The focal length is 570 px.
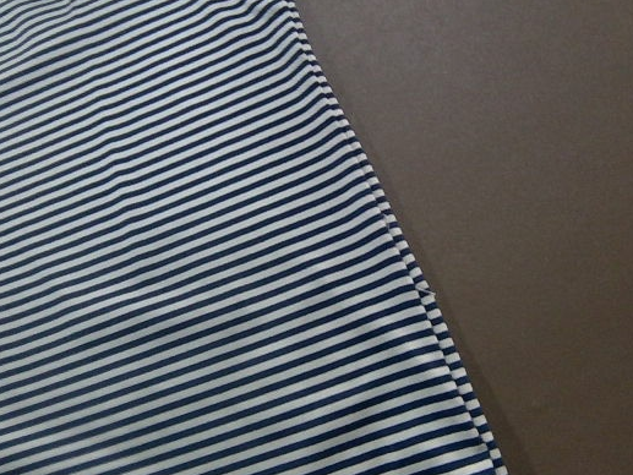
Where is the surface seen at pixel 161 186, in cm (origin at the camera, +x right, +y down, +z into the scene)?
(-7.4, -2.4, 27.5)

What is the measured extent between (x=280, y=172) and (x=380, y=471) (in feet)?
0.443

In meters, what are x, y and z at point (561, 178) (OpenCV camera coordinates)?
(0.102, -0.025, 0.232)

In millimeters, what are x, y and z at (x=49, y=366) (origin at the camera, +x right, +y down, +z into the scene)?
(-122, 59, 267)

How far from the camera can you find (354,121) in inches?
10.24

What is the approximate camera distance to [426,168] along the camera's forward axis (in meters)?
0.247

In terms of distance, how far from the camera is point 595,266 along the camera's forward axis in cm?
22.1

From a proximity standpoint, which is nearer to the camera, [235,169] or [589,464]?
[589,464]

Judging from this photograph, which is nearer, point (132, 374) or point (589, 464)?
point (589, 464)

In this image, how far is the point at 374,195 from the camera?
245 mm

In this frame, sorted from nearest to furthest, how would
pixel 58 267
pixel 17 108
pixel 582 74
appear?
1. pixel 582 74
2. pixel 58 267
3. pixel 17 108

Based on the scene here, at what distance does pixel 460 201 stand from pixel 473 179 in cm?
1.1

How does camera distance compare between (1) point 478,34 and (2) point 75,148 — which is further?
(2) point 75,148

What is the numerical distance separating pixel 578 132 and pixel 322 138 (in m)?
0.111

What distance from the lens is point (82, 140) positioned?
0.954ft

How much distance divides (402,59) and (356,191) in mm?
68

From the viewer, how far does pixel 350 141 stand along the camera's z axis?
0.254 meters

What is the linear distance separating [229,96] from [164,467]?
17.1 centimetres

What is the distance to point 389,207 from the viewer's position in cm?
24.3

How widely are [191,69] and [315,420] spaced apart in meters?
0.179

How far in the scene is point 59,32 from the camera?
305 mm

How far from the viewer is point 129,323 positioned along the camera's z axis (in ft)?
0.855

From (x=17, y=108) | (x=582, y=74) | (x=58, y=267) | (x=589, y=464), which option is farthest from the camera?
(x=17, y=108)
